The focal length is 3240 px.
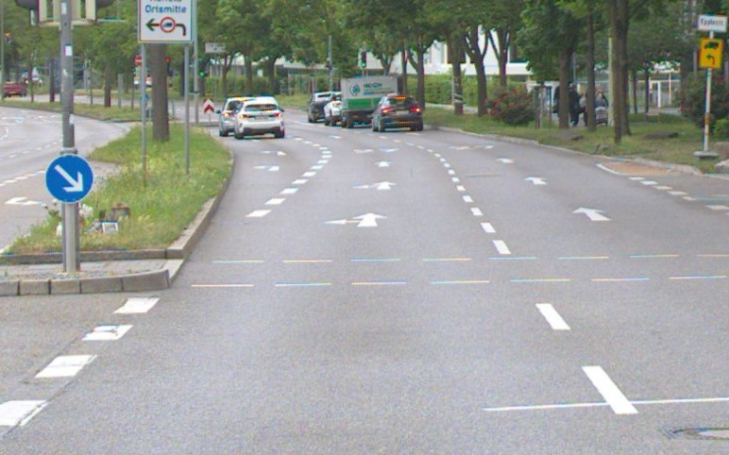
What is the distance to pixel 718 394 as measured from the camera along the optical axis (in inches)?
684

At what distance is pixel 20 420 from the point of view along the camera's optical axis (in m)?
16.4

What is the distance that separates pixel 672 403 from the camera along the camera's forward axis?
1700 centimetres

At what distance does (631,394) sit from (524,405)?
0.71m

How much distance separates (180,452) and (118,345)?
677 cm

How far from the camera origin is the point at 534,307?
24874mm

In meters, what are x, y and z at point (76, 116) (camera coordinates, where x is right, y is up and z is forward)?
(-2.44, 0.93, 27.38)

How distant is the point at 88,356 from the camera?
2062 centimetres

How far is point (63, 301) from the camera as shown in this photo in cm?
2592

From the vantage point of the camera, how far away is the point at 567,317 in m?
23.7

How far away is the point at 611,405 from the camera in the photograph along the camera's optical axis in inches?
666

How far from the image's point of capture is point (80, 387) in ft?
60.5

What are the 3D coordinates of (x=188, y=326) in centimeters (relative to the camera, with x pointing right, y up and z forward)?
(-128, -71, 2355)

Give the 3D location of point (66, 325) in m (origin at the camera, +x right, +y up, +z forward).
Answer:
(-2.16, -0.71, 23.65)
